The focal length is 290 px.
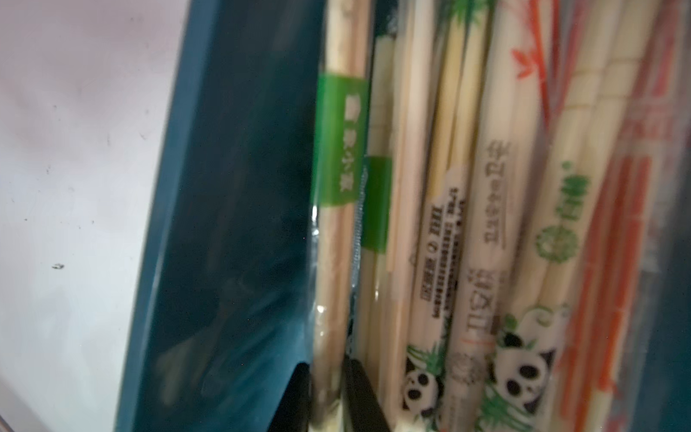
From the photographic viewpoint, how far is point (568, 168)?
70 millimetres

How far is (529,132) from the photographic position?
0.225 ft

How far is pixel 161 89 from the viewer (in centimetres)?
13.0

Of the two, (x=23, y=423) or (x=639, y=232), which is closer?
(x=639, y=232)

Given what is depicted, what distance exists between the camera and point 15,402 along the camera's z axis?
22.6 cm

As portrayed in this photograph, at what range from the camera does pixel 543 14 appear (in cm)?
6.4

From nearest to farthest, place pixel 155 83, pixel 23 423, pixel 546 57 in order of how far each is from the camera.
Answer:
pixel 546 57 → pixel 155 83 → pixel 23 423

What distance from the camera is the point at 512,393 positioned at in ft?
0.26

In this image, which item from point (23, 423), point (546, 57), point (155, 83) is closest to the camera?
point (546, 57)

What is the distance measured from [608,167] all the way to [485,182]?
28 millimetres

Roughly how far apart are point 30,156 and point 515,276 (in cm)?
26.5

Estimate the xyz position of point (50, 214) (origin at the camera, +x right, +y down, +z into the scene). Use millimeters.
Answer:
(-186, -1, 172)

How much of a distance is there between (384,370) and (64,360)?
0.24m

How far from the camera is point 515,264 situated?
2.99 inches

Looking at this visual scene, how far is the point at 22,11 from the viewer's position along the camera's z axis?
0.509 feet

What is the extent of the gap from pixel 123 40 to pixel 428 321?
17.6 centimetres

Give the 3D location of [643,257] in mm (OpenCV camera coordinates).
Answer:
(72, 9, 74)

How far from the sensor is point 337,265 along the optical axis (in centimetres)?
7.9

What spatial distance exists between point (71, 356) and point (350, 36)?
0.843 feet

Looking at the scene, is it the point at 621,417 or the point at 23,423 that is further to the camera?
the point at 23,423

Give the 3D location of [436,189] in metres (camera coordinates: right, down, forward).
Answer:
(0.023, -0.006, 0.076)
